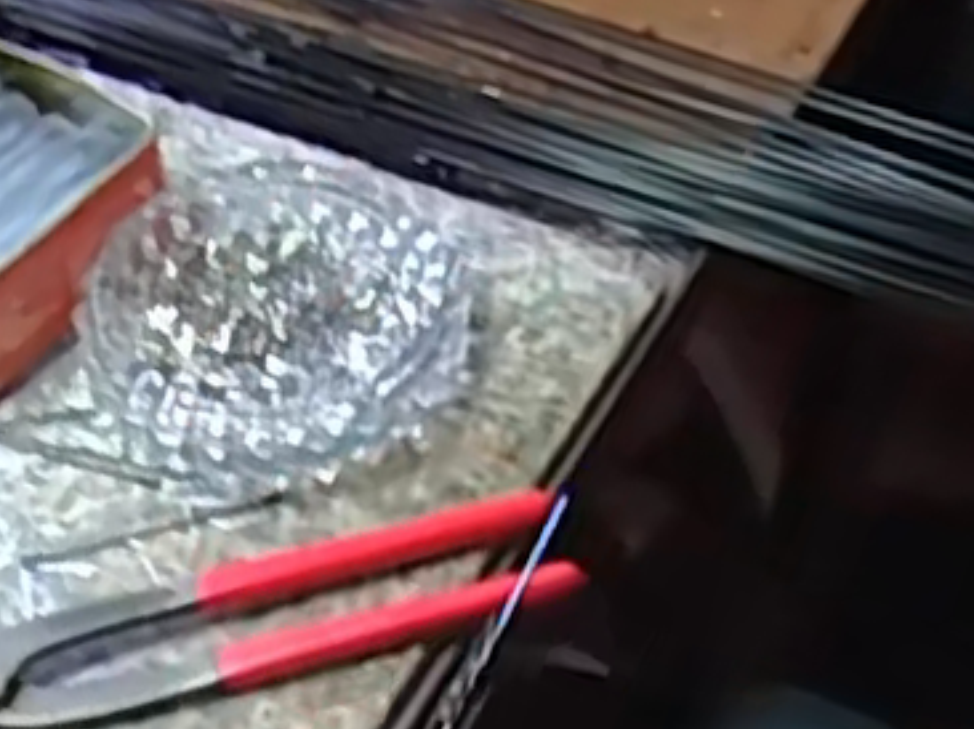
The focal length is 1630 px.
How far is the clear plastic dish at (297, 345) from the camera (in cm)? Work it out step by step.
Edges: (79, 327), (475, 327)
True size ≈ 13.0 cm
Apparent size = 475 - 79 = 396 px
Distance from the camera = focal length × true size / apparent size = 1630 × 13.0 / 396 = 53.5 cm
